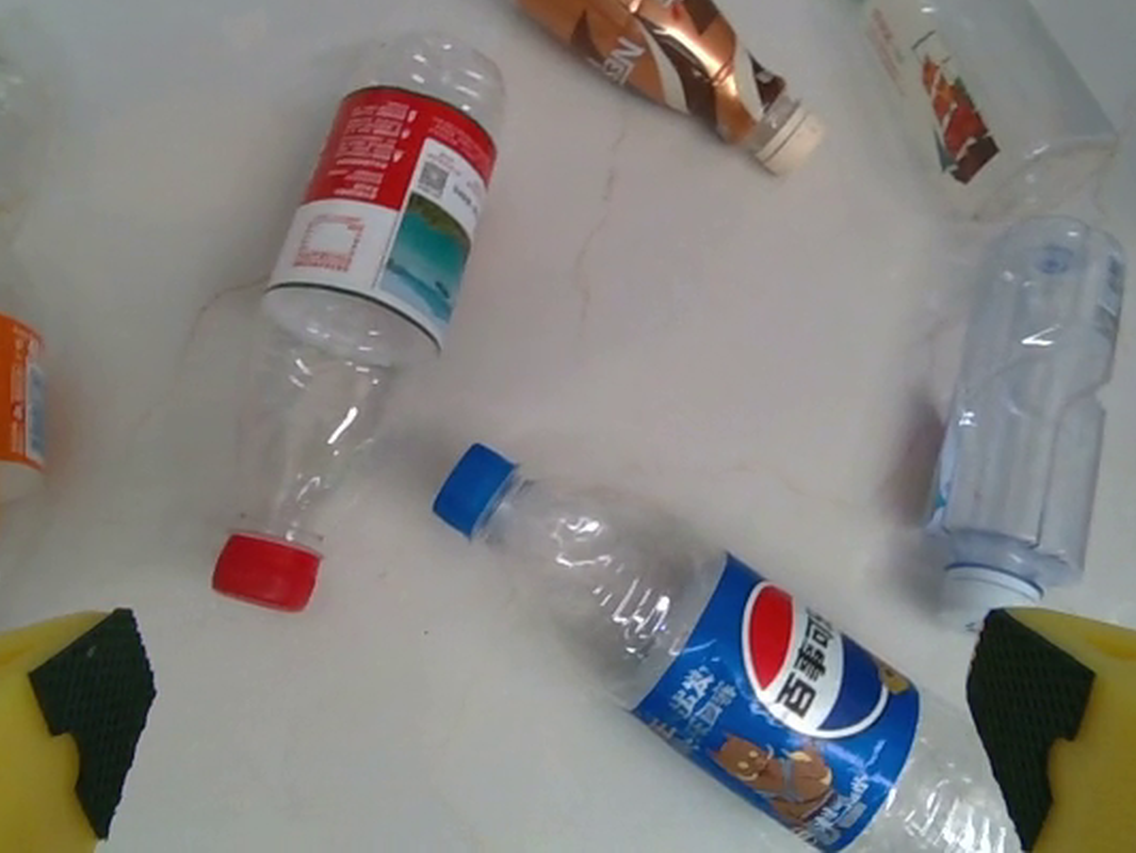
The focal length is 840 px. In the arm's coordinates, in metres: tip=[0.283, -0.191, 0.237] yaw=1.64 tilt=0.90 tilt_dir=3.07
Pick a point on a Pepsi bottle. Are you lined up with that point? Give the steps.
Pepsi bottle: pixel (755, 687)
Spot straight below the gripper: (445, 706)
Offset right in the picture ≈ 0.093 m
Offset up in the picture ≈ 0.004 m
Picture right, in the arm's axes = (cos(yaw), sin(yaw)) = (cos(1.64), sin(1.64)) = (-0.069, 0.998)
Picture up, in the arm's axes = (-sin(yaw), cos(yaw)) = (-0.998, -0.069)
Move = offset right * picture right + offset up * picture up = 0.093 * (-0.069, 0.998) + 0.004 * (-0.998, -0.069) = (-0.010, 0.093) m
New position = tip + move = (0.283, -0.191) + (-0.010, 0.093) = (0.273, -0.098) m
Length of the move = sqrt((-0.010)^2 + 0.093^2) = 0.094 m
Lined up (within 0.02 m)? 0.094 >= 0.02, so no
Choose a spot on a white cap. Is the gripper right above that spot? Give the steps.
White cap: pixel (972, 587)
Spot straight below the gripper: (445, 706)
Offset right in the picture ≈ 0.188 m
Offset up in the picture ≈ 0.037 m
Picture right, in the arm's axes = (cos(yaw), sin(yaw)) = (cos(1.64), sin(1.64)) = (-0.069, 0.998)
Picture up, in the arm's axes = (-sin(yaw), cos(yaw)) = (-0.998, -0.069)
Move = offset right * picture right + offset up * picture up = 0.188 * (-0.069, 0.998) + 0.037 * (-0.998, -0.069) = (-0.050, 0.185) m
New position = tip + move = (0.283, -0.191) + (-0.050, 0.185) = (0.233, -0.006) m
Length of the move = sqrt((-0.050)^2 + 0.185^2) = 0.192 m
Lined up (within 0.02 m)? 0.192 >= 0.02, so no
